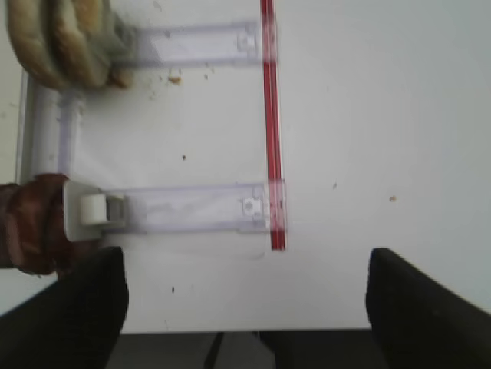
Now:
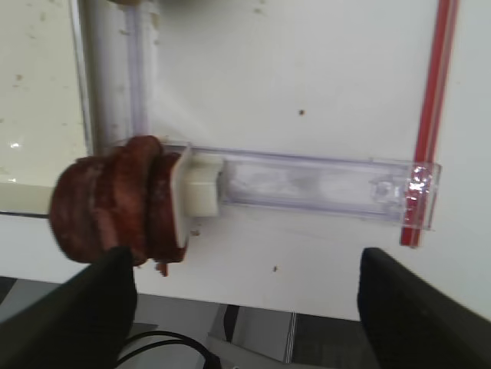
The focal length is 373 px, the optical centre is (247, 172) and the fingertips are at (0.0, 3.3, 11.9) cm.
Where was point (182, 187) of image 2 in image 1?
[77, 202]
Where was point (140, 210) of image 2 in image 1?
[39, 212]
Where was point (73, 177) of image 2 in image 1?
out of view
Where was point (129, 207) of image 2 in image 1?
[30, 208]
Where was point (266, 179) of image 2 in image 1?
[158, 209]
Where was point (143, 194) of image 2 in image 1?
[45, 204]
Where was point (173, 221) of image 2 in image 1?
[64, 219]
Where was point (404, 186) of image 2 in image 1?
[263, 199]
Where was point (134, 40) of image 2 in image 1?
[65, 123]
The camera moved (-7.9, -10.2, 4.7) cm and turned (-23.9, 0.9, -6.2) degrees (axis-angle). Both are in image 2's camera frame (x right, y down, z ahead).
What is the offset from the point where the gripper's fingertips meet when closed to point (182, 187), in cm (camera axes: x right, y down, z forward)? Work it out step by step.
In image 1: (77, 202)
Lens distortion: small
With the camera's turn undone = (77, 202) rotated by (23.9, -0.9, 6.2) degrees = (65, 20)
Disparity in y = 20 - 187 = -167 px
Pixels from centre = 20 - 172 = -152 px
Depth = (focal length * move down - pixels from centre * move ahead) / disparity = (373 * (-10.2) - (-152) * 4.7) / (-167) = (-3804.6 - (-714.4)) / (-167) = -3090.2 / (-167) = 18.5 cm
Right of the camera = (x - centre x) * depth / focal length = (182 - 247) * 18.5 / 373 = -3.2 cm
Down from the camera = (y - centre y) * depth / focal length = (187 - 172) * 18.5 / 373 = 0.7 cm
Offset = (right, down, depth) - fingertips = (-3.2, 0.7, 18.5) - (0.0, 3.3, 11.9) = (-3.2, -2.6, 6.6) cm
Would the fingertips close on that exact spot? no
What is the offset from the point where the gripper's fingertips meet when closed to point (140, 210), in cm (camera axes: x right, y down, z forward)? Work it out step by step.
In image 1: (39, 212)
Lens distortion: small
With the camera's turn undone = (39, 212) rotated by (23.9, -0.9, 6.2) degrees = (24, 27)
Disparity in y = 27 - 210 = -183 px
Pixels from centre = 27 - 172 = -145 px
Depth = (focal length * move down - pixels from centre * move ahead) / disparity = (373 * (-10.2) - (-145) * 4.7) / (-183) = (-3804.6 - (-681.5)) / (-183) = -3123.1 / (-183) = 17.1 cm
Right of the camera = (x - centre x) * depth / focal length = (140 - 247) * 17.1 / 373 = -4.9 cm
Down from the camera = (y - centre y) * depth / focal length = (210 - 172) * 17.1 / 373 = 1.7 cm
Offset = (right, down, depth) - fingertips = (-4.9, 1.7, 17.1) - (0.0, 3.3, 11.9) = (-4.9, -1.6, 5.2) cm
Would the fingertips close on that exact spot? no
